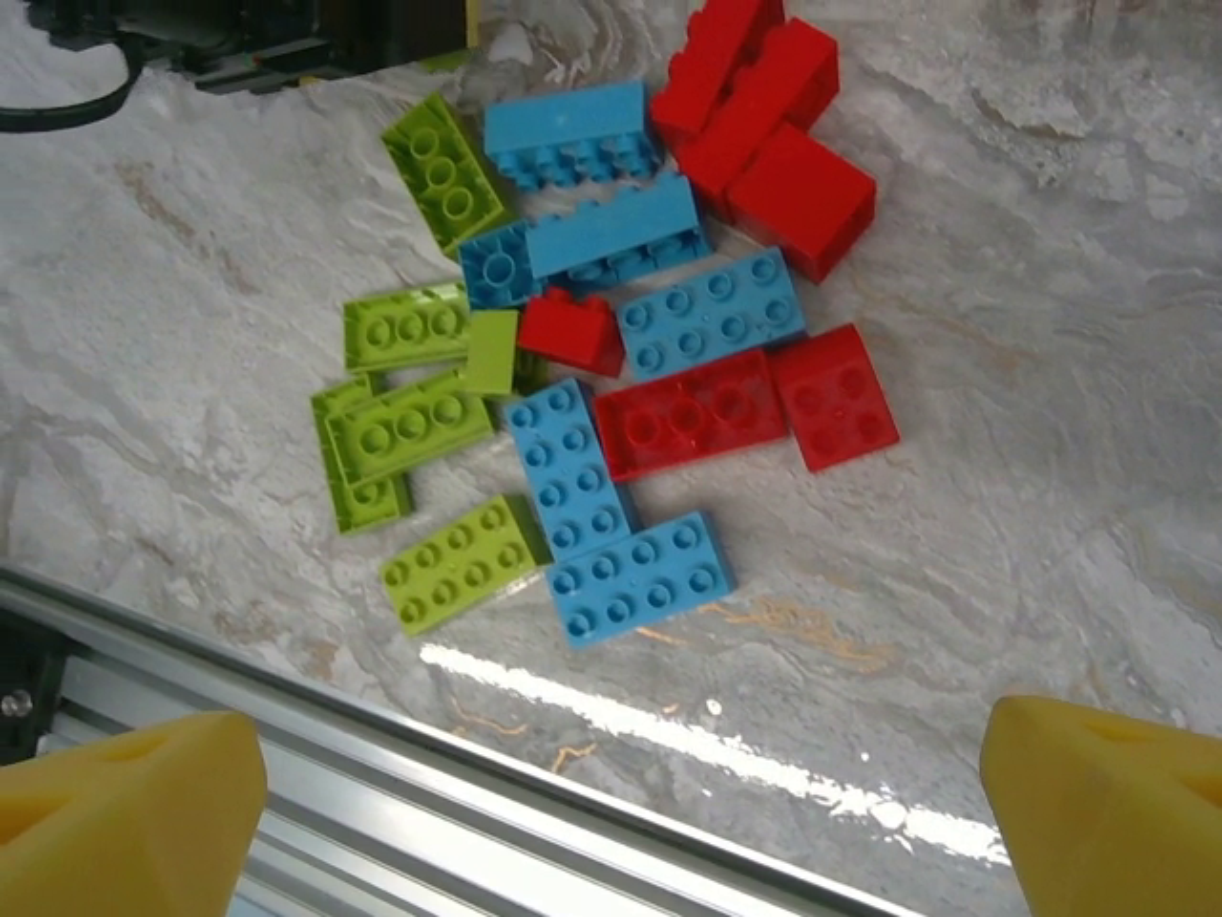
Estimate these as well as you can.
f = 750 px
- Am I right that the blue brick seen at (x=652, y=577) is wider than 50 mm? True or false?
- False
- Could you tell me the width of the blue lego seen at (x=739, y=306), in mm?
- Approximately 32 mm.
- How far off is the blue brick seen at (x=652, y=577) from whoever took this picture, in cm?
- I'd estimate 27 cm.
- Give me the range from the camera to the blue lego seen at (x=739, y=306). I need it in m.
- About 0.26 m.
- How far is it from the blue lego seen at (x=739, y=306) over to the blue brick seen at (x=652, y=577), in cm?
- That's roughly 10 cm.
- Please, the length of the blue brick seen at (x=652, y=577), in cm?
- It measures roughly 6 cm.
